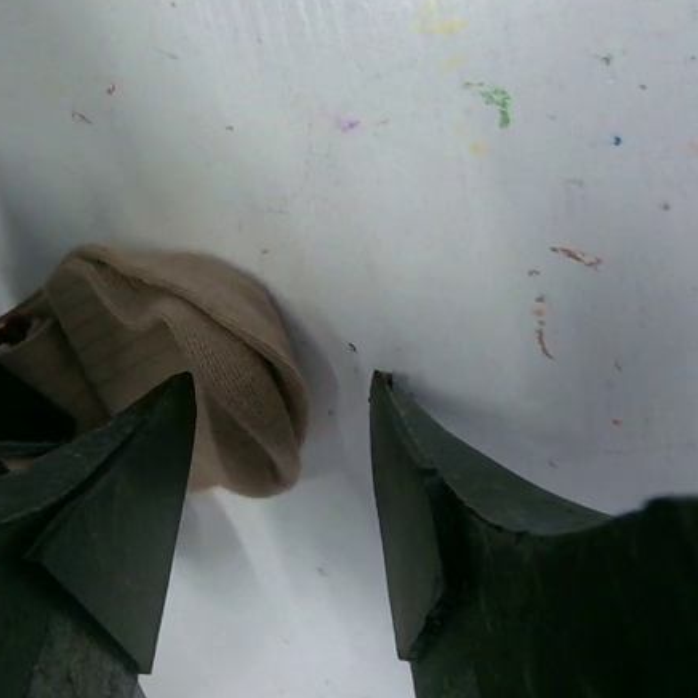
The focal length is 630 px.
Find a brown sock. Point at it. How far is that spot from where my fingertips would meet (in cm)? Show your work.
Where the fingertips would meet: pixel (280, 390), depth ≈ 14.9 cm
Brown sock: pixel (117, 322), depth ≈ 16.9 cm
Forward = object depth - fingertip depth = 16.9 - 14.9 = 2.0 cm
Right of the fingertips ≈ -4.4 cm
Down from the fingertips ≈ -1.6 cm
Straight-line distance = sqrt(forward^2 + right^2 + down^2) = sqrt(2.0^2 + (-4.4)^2 + (-1.6)^2) = 5.1 cm
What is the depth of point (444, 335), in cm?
13.6
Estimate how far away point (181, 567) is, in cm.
23.4
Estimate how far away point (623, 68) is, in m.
0.099
